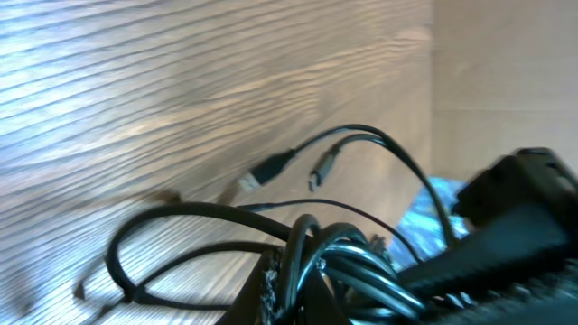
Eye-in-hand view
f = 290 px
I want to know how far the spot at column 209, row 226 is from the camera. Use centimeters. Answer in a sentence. I'd estimate 27.5 cm.
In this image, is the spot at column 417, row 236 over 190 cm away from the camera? No
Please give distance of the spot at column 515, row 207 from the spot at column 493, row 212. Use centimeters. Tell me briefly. Just about 1.5 cm.
